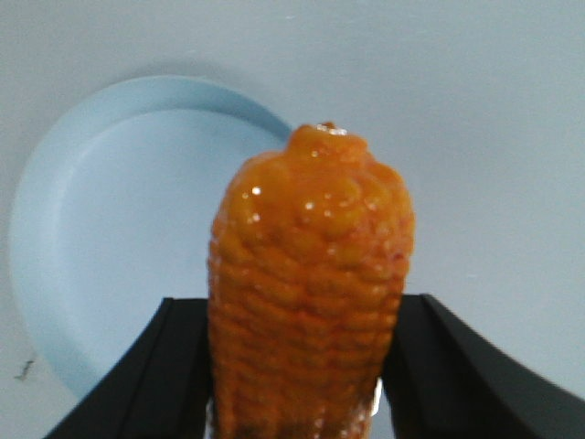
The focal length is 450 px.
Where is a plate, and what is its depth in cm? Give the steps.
Position in the image: (122, 185)
Endpoints: (49, 363), (193, 79)
Size in the image = sqrt((193 - 49)**2 + (363 - 79)**2) = 318 px
Real size ~ 17.1 cm
Distance = focal length * real size / size in the image = 450 * 17.1 / 318 = 24.2 cm
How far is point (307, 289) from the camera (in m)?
0.084
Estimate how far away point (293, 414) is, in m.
0.092
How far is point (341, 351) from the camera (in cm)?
8.9
